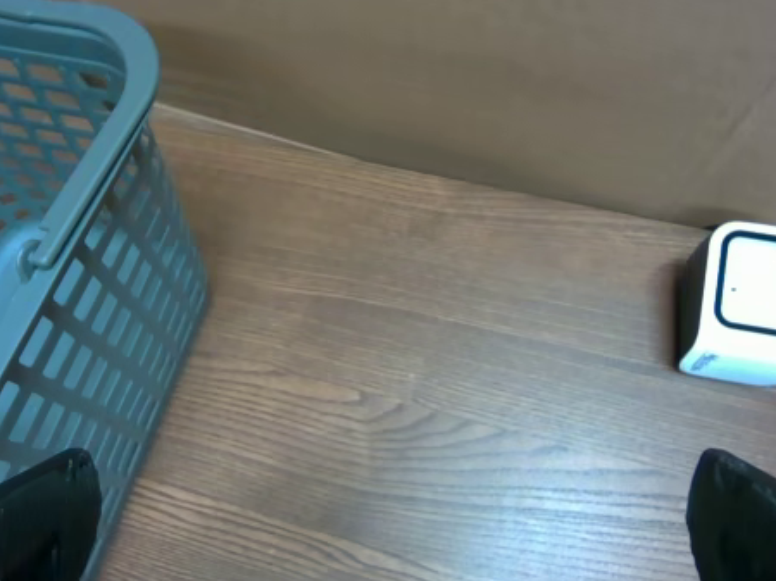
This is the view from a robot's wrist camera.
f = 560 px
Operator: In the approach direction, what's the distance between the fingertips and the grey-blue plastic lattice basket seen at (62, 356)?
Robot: 7.7 in.
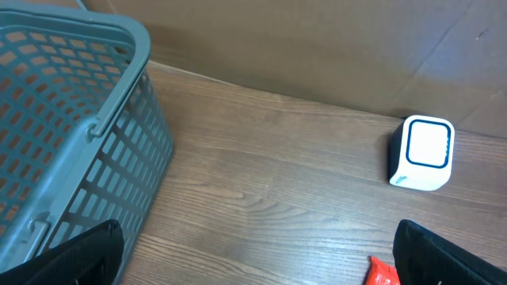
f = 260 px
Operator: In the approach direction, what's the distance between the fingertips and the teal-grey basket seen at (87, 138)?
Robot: 7.0 in.
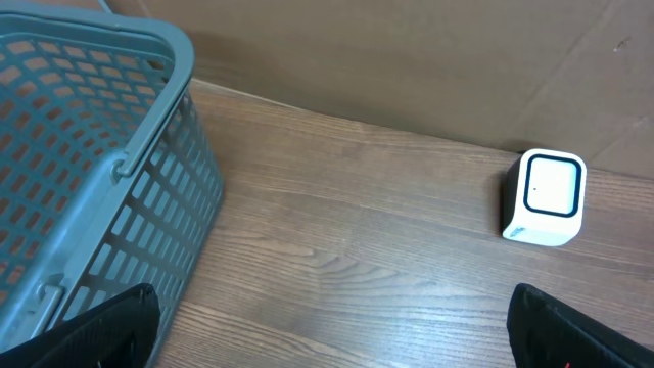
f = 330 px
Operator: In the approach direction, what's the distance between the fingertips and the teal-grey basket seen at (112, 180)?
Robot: 7.0 in.
